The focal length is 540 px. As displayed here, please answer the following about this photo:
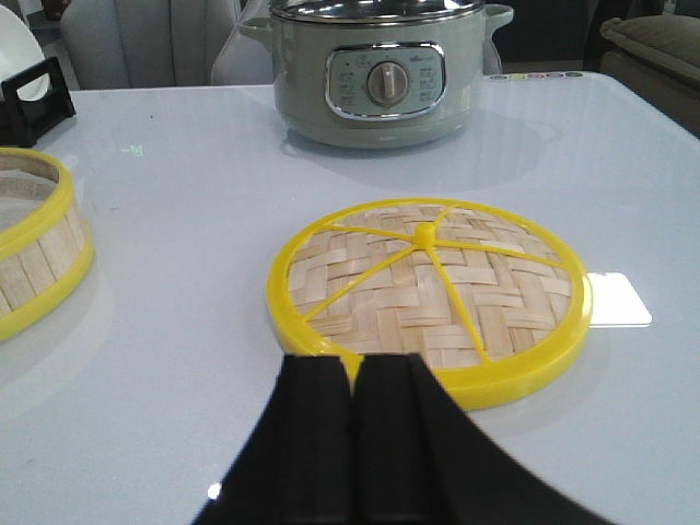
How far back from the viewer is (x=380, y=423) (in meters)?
0.09

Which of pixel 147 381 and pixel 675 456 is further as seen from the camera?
pixel 147 381

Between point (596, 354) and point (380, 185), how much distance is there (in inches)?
10.82

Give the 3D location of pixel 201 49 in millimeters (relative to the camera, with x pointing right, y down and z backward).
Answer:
(-386, -534, -1447)

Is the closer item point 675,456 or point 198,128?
point 675,456

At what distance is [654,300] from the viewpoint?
0.38 m

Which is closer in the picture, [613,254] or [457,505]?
[457,505]

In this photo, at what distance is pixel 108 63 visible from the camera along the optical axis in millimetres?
1470

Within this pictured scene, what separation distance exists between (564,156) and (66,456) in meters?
0.53

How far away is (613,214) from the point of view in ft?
1.57

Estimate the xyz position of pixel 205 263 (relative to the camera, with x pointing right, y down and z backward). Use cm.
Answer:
(-11.6, 1.1, -44.2)

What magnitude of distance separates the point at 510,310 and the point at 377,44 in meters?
0.32

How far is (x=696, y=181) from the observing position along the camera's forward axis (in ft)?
1.74

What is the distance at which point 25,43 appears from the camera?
695 millimetres

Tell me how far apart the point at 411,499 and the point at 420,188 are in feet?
1.57

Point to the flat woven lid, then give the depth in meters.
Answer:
(429, 287), 0.344 meters

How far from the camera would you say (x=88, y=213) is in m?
0.52

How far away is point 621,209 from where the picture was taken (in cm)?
48.9
